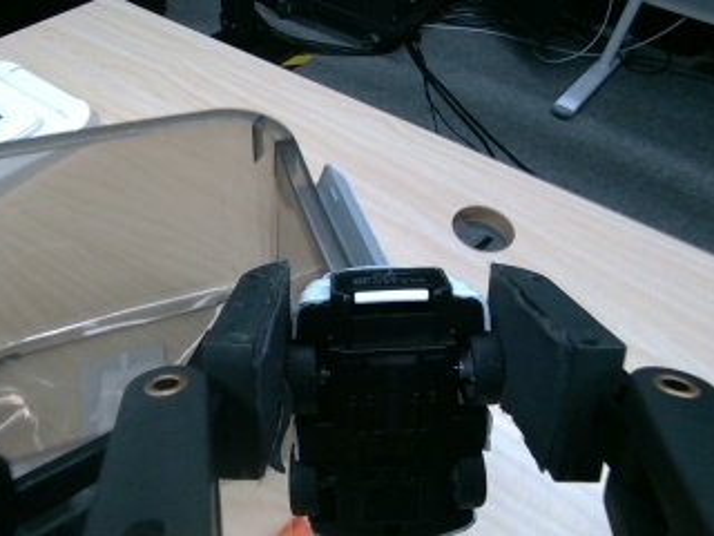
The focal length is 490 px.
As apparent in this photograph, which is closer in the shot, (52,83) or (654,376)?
(654,376)

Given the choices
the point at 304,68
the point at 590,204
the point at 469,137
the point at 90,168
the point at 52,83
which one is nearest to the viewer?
the point at 90,168

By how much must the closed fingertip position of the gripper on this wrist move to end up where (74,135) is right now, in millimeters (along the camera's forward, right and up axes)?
(119, -144, 71)

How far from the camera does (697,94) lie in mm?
1732

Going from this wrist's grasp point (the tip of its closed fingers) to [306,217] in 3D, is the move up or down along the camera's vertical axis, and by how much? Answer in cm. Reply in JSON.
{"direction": "up", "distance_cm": 2.8}

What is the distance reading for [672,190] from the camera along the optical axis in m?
1.410

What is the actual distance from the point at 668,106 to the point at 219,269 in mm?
1868

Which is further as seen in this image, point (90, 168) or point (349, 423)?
point (90, 168)

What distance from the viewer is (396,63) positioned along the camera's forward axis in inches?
67.85

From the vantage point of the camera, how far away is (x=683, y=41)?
182.9cm

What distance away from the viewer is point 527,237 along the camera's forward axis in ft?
1.264

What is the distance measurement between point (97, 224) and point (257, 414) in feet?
0.776

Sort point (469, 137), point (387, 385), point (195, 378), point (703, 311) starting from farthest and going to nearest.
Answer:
1. point (469, 137)
2. point (703, 311)
3. point (387, 385)
4. point (195, 378)

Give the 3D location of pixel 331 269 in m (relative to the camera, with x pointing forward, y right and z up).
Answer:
(0.192, -0.010, 0.000)

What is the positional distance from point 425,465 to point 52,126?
46.0 cm

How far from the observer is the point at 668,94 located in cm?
172.0

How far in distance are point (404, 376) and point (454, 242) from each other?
29.7 centimetres

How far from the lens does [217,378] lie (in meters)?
0.071

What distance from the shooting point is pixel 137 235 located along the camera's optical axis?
0.279 metres

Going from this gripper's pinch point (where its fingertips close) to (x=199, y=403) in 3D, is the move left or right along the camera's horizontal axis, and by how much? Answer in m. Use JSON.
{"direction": "left", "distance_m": 0.027}

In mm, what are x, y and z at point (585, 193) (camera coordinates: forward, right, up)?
(1377, 644, 211)

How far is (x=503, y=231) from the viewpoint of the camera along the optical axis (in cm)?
40.2

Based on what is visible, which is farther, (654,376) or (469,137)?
(469,137)

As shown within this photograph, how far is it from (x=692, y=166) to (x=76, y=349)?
172.5 centimetres

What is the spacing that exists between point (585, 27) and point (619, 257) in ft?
5.915

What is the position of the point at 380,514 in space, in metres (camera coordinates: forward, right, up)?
(0.092, 0.004, -0.047)

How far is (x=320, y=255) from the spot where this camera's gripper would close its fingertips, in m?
0.092
